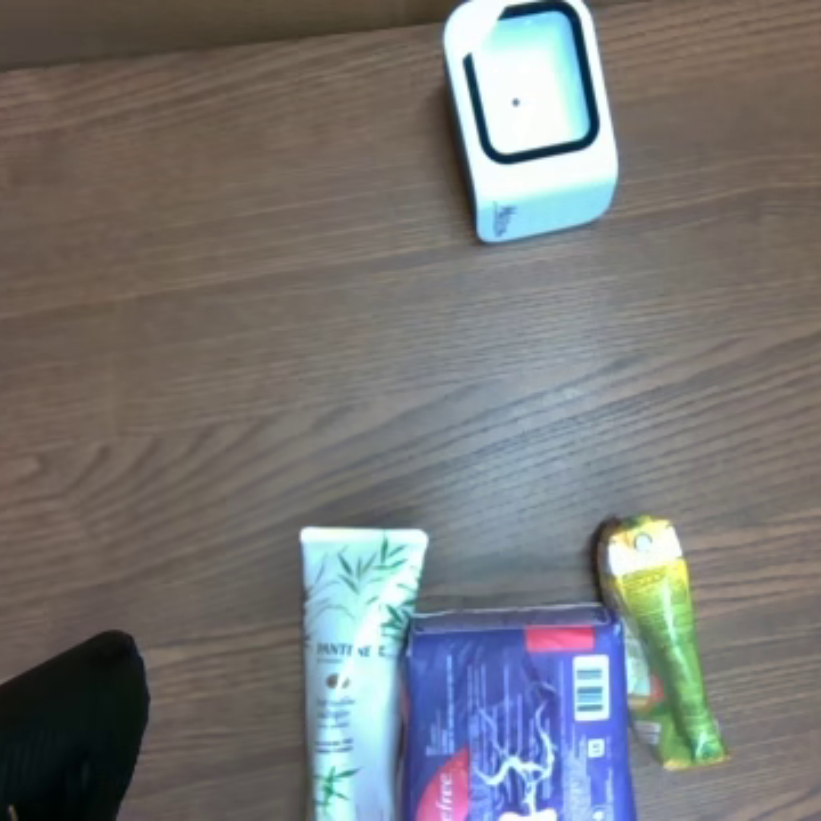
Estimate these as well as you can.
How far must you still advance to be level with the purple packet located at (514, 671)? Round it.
9 inches
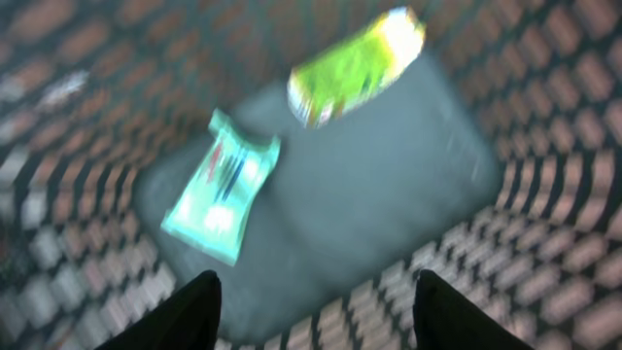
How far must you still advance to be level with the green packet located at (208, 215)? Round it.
8 inches
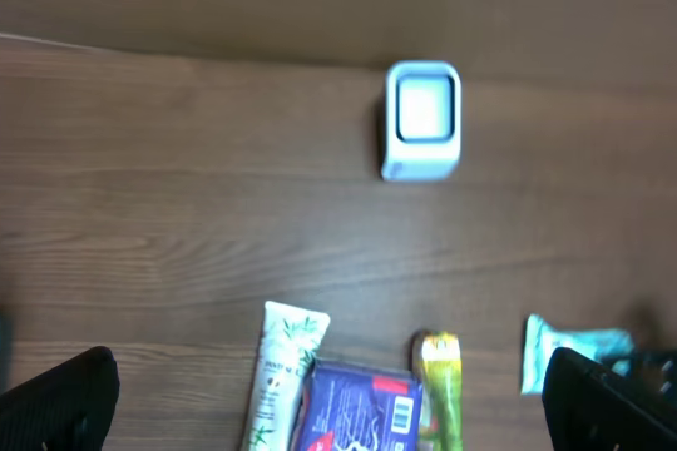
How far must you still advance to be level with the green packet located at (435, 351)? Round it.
10 inches
